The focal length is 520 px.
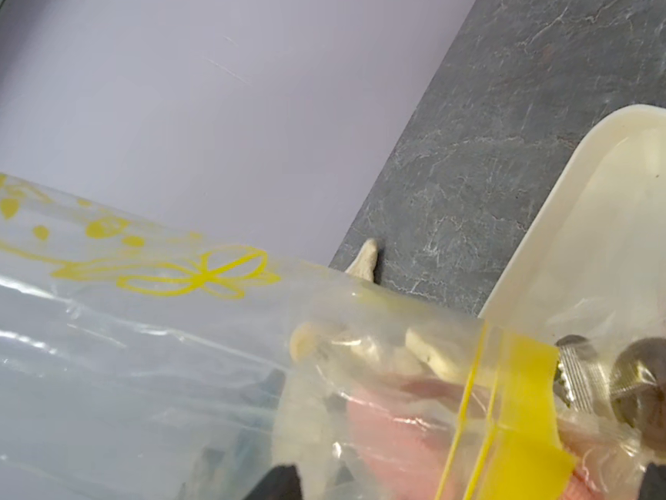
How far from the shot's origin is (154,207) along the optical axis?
60.4cm

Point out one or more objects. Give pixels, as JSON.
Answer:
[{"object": "ziploc bag", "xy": [67, 330]}]

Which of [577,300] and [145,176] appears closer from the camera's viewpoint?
[577,300]

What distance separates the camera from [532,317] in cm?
23.9

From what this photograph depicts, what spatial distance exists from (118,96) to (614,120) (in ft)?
1.650

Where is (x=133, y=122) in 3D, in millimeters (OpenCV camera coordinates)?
(-191, -123, 583)

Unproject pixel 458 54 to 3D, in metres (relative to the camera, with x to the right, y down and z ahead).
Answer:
(0.133, -0.192, 0.518)

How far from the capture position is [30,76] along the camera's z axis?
0.568m

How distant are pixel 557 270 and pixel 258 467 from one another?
0.548 ft

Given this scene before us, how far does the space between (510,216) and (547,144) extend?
49 mm

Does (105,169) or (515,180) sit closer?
(515,180)

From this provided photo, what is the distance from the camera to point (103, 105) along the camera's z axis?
0.578 m

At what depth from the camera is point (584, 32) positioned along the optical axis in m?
0.309

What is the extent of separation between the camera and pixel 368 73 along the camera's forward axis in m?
0.585

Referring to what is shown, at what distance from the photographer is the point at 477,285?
1.019 feet

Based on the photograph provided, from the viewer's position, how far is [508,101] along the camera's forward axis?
369 mm

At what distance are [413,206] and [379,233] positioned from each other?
0.058 m

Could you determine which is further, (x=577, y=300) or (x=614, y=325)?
(x=577, y=300)
